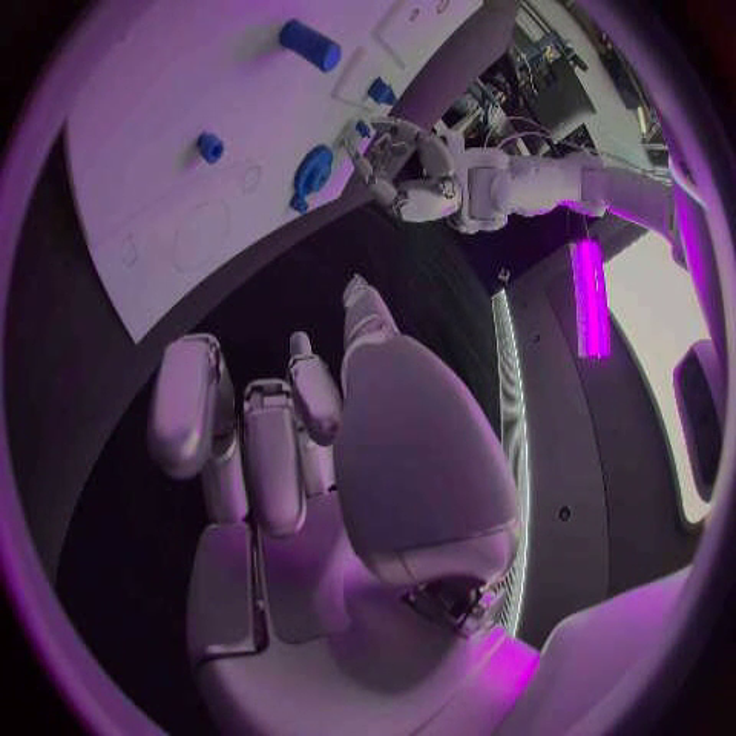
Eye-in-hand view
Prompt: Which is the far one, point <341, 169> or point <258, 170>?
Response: point <341, 169>

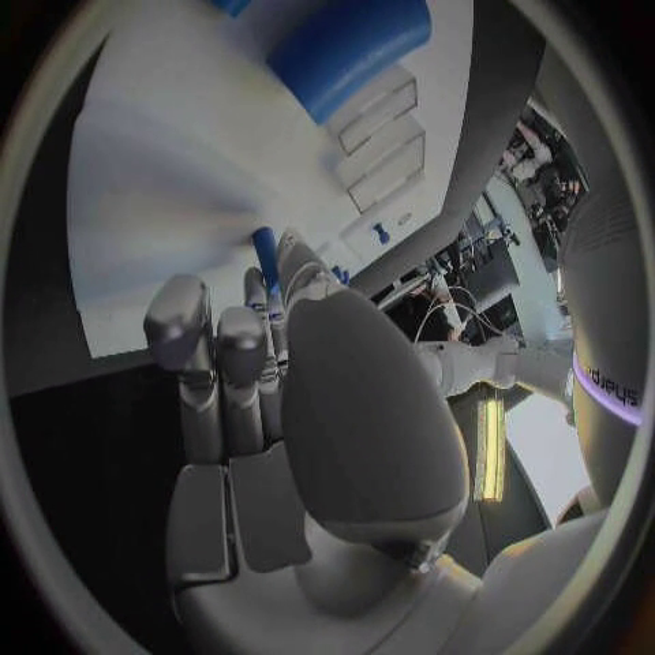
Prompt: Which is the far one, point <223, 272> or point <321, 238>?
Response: point <321, 238>

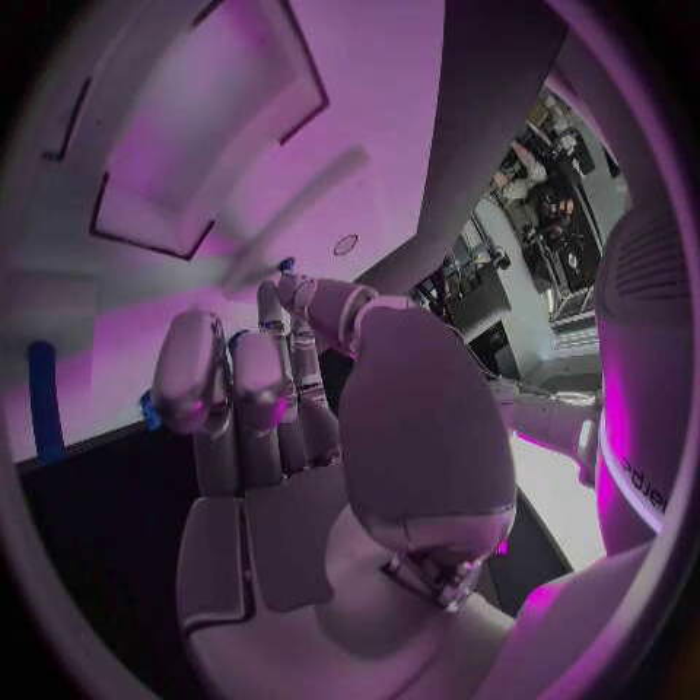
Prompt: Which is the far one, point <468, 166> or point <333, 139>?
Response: point <468, 166>

